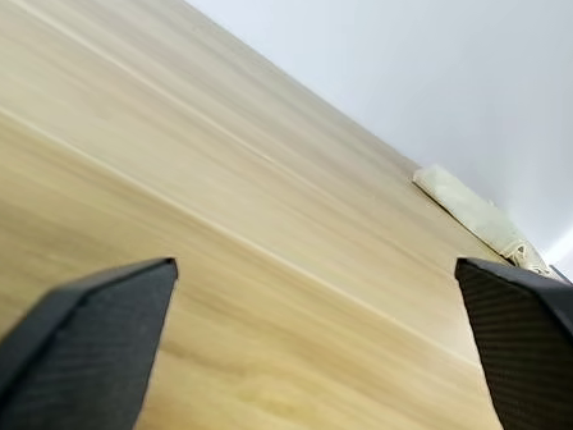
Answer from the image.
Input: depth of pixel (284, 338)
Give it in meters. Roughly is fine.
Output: about 0.15 meters
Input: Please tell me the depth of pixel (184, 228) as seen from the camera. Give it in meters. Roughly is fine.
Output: about 0.17 meters
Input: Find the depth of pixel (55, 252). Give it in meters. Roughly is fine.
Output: about 0.12 meters
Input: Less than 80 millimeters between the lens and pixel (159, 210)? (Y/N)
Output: N
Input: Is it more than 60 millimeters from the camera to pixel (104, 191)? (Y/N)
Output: Y
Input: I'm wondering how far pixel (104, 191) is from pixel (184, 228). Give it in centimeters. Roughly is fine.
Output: about 4 centimeters
